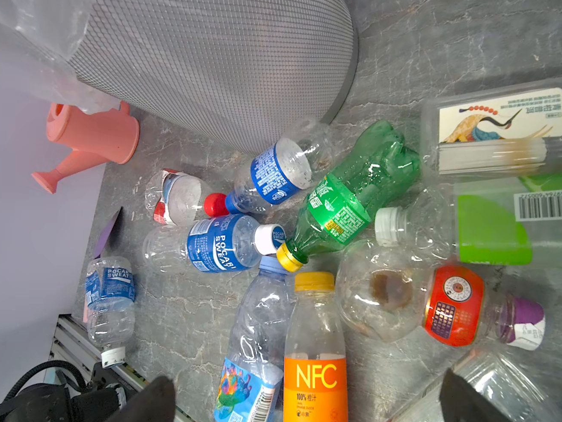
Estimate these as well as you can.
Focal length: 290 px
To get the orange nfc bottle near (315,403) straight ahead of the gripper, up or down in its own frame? down
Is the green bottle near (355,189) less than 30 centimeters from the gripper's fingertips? Yes.
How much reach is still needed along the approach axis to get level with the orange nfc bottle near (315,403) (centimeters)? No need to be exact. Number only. 9
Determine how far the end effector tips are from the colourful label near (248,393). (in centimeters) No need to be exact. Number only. 21
